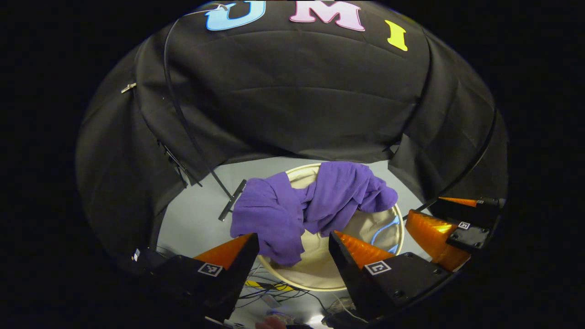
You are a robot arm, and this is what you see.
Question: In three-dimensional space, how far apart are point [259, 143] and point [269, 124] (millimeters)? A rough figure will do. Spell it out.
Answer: one hundred seventy-four millimetres

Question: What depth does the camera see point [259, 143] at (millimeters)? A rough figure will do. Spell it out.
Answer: eight hundred sixty-one millimetres

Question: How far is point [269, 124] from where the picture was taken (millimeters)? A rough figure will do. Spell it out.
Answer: seven hundred forty millimetres

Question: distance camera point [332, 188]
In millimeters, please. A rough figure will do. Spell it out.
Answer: four hundred millimetres

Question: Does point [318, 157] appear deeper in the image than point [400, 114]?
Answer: yes

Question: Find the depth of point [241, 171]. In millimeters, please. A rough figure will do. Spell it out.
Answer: one thousand twenty-seven millimetres

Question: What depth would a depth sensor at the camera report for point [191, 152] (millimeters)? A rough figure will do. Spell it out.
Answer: eight hundred twenty-one millimetres

